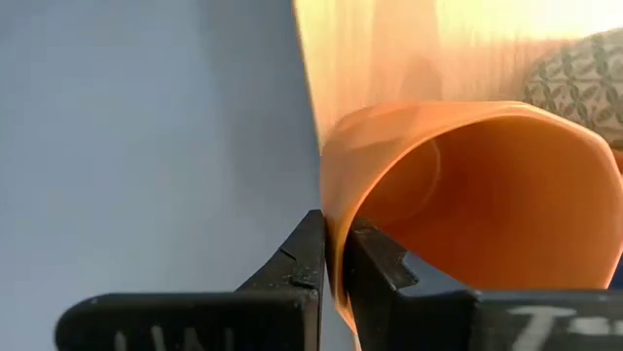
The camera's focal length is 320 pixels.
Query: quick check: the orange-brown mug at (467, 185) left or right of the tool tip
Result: The orange-brown mug at (467, 185) is positioned to the gripper's right.
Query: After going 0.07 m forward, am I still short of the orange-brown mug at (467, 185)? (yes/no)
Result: no
